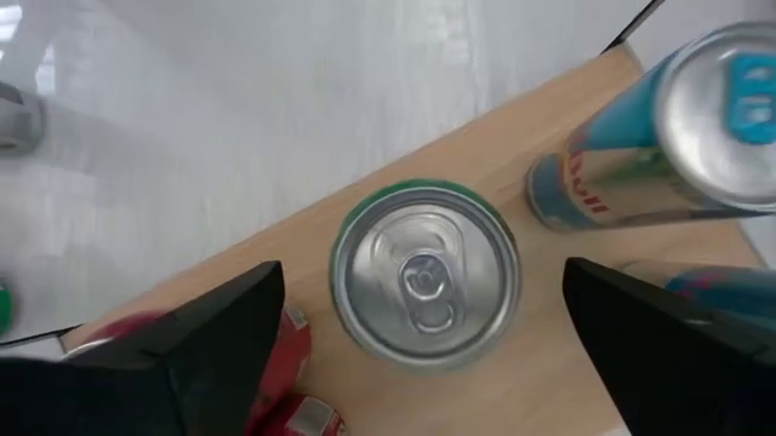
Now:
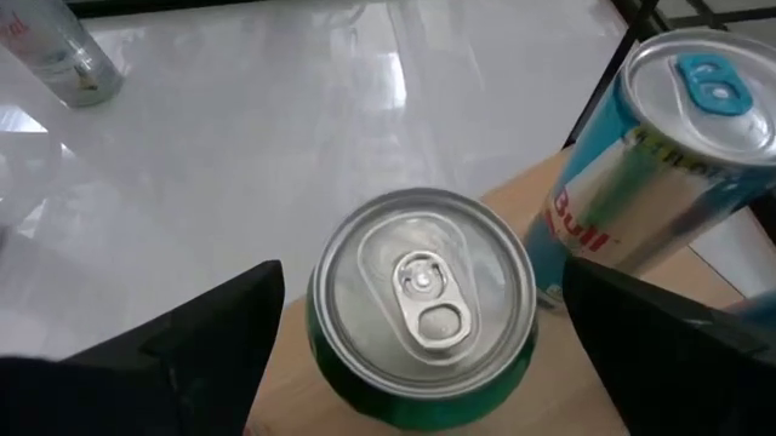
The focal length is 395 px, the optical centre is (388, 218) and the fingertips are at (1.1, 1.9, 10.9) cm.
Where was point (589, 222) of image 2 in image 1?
[594, 193]
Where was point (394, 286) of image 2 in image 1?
[399, 279]
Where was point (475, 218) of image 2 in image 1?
[480, 220]
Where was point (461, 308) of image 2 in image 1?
[453, 304]
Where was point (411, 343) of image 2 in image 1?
[409, 326]
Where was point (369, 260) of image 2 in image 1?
[380, 251]
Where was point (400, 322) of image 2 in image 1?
[401, 310]
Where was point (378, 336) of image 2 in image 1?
[383, 314]
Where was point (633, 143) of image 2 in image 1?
[647, 158]
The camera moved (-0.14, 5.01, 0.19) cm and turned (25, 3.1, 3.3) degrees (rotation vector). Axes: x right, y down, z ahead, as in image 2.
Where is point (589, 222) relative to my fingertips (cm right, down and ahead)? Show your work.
Match in image 1: (594, 193)
Lens distortion: small
Corrected for the turn = (594, 193) rotated by (-25, -3.1, -3.3) degrees = (583, 359)
Disparity in y = 359 - 222 = 137 px
Pixels from centre = 359 - 218 = 141 px
Depth = (focal length × move down - pixels from centre × move ahead) / disparity = (395 × 5.01 - 141 × 0.19) / 137 = (1978.95 - 26.79) / 137 = 1952.16 / 137 = 14.2 cm
Right of the camera = (x - centre x) × depth / focal length = (589 - 388) × 14.2 / 395 = 7.2 cm
Down from the camera = (y - centre y) × depth / focal length = (222 - 218) × 14.2 / 395 = 0.1 cm
From the fingertips = (right, down, depth) - fingertips = (7.2, 0.1, 14.2) - (1.1, 1.9, 10.9) = (6.1, -1.8, 3.3) cm
Would the fingertips close on that exact spot? no
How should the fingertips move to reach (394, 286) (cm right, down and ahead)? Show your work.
Match in image 1: (399, 279)
Lens distortion: small
Corrected for the turn = (399, 279) rotated by (-25, -3.1, -3.3) degrees = (387, 482)
Disparity in y = 482 - 286 = 196 px
Pixels from centre = 482 - 218 = 264 px
Depth = (focal length × move down - pixels from centre × move ahead) / disparity = (395 × 5.01 - 264 × 0.19) / 196 = (1978.95 - 50.16) / 196 = 1928.79 / 196 = 9.8 cm
Right of the camera = (x - centre x) × depth / focal length = (394 - 388) × 9.8 / 395 = 0.1 cm
Down from the camera = (y - centre y) × depth / focal length = (286 - 218) × 9.8 / 395 = 1.7 cm
From the fingertips = (right, down, depth) - fingertips = (0.1, 1.7, 9.8) - (1.1, 1.9, 10.9) = (-1.0, -0.2, -1.1) cm
Would the fingertips close on that exact spot? yes
